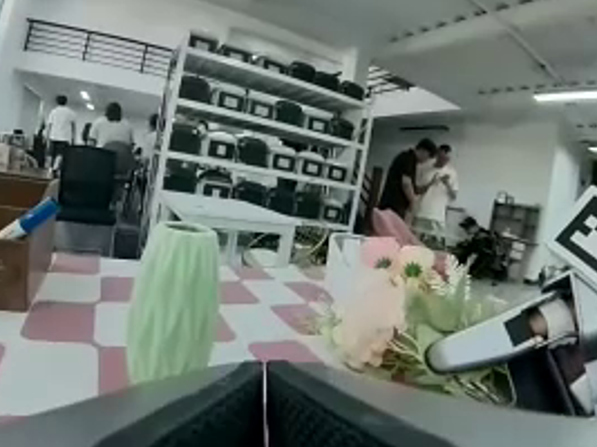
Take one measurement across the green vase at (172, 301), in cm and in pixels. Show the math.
Actual size ≈ 4.9 cm
Edge pixels: (133, 301), (218, 301)
Size in pixels = 218 - 133 = 85 px
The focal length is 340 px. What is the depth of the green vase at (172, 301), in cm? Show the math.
Distance = focal length * actual size / size in pixels = 340 * 4.9 / 85 = 19.6 cm
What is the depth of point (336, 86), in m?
3.25
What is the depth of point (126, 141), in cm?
296.8
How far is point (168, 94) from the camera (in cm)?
261.1
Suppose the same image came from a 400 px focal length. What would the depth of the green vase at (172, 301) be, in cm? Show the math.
Distance = focal length * actual size / size in pixels = 400 * 4.9 / 85 = 23.1 cm
